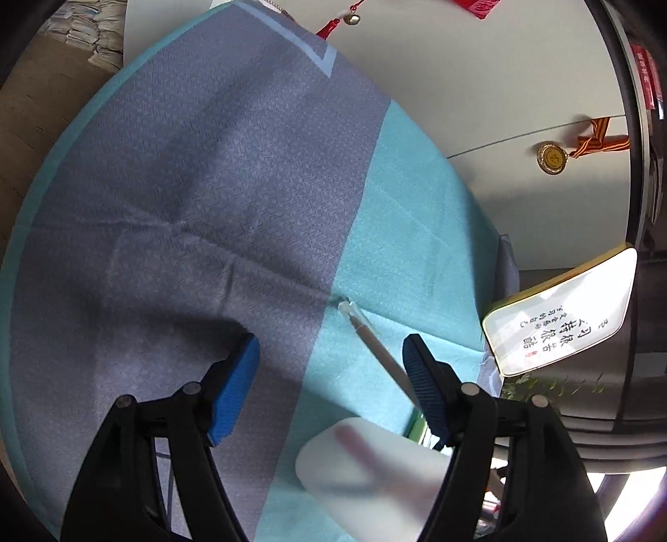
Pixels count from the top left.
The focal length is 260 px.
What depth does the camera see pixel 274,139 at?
approx. 12.9cm
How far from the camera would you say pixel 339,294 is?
approx. 15.2cm
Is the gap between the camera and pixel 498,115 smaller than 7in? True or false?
false
